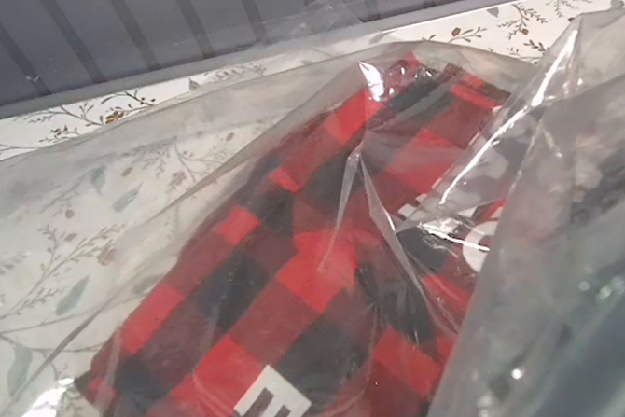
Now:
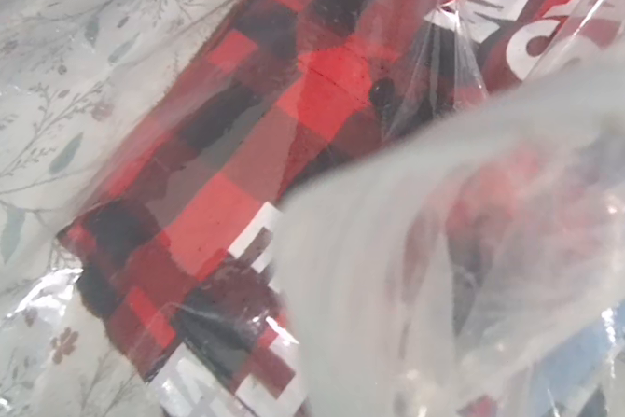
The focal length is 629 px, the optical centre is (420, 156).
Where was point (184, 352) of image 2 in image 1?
out of view
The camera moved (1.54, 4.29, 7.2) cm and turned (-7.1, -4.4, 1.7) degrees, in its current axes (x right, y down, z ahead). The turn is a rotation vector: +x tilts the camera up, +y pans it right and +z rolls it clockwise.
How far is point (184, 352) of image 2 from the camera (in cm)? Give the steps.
Match in image 1: out of view, so can't triangulate
Depth by eye ~ 23.4 cm
